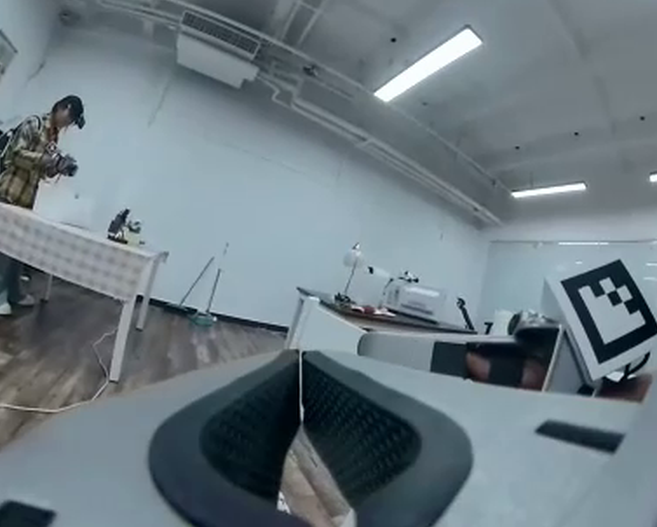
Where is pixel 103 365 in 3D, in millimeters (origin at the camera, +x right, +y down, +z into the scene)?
(-1339, 682, 1246)

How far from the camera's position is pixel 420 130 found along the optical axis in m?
4.010

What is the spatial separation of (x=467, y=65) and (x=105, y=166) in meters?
4.606

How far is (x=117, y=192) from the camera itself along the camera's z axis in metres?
2.360

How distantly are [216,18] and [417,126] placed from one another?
338.6 cm

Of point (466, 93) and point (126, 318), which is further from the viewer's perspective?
point (466, 93)

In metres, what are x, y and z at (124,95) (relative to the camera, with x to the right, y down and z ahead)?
(-2.450, -1.977, 2.184)

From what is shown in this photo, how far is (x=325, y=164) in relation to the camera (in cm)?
361.2

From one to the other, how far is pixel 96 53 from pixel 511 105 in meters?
5.743

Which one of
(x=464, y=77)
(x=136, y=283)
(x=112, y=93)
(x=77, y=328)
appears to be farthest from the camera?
(x=464, y=77)

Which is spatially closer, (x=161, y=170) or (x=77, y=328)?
(x=77, y=328)

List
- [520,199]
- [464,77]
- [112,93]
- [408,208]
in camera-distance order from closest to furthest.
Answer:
1. [112,93]
2. [464,77]
3. [408,208]
4. [520,199]

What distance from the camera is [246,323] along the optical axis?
10.822ft

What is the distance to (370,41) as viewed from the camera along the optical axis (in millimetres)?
2496

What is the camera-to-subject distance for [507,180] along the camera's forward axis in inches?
196.03

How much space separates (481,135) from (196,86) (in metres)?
4.595

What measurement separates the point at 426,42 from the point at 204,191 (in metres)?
3.234

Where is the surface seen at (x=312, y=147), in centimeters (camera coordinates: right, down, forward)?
(-20.5, -165.3, 348.8)

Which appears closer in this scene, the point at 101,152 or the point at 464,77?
the point at 101,152

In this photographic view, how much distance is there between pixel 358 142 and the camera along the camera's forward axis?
3.398 meters

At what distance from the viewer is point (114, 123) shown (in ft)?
7.195

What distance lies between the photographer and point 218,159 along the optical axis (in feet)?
9.499

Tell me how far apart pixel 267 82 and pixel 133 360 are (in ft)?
10.178
